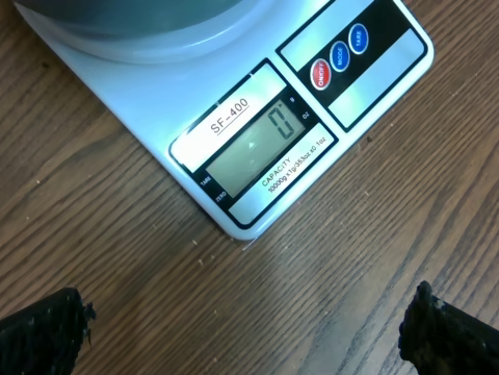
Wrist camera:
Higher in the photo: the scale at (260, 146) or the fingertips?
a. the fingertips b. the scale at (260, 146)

b. the scale at (260, 146)

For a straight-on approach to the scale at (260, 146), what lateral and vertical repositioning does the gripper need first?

Right: 0.5 centimetres, then up: 1.7 centimetres

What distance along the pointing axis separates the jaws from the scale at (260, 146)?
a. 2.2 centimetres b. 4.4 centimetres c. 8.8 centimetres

c. 8.8 centimetres

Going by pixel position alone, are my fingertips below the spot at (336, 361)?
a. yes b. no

b. no

